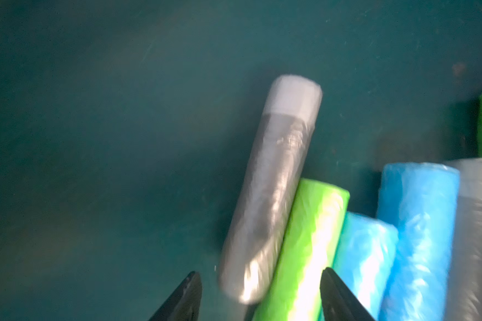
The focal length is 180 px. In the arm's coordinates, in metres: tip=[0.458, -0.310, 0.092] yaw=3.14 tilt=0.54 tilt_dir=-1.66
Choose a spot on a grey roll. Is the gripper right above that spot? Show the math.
Grey roll: pixel (272, 191)
Spot straight below the gripper: (256, 245)
Offset right in the picture ≈ 0.011 m
Offset up in the picture ≈ 0.035 m
Picture right, in the arm's axes = (cos(yaw), sin(yaw)) = (cos(3.14), sin(3.14)) = (-1.000, 0.002)
Picture up, in the arm's axes = (-sin(yaw), cos(yaw)) = (-0.002, -1.000)
Move = offset right × picture right + offset up × picture up = 0.011 × (-1.000, 0.002) + 0.035 × (-0.002, -1.000) = (-0.011, -0.035) m
Target = tip + move = (0.458, -0.310) + (-0.011, -0.035) = (0.447, -0.345) m
Distance to move = √((-0.011)² + (-0.035)²) = 0.037 m
Lined up (within 0.02 m)? 0.037 ≥ 0.02, so no
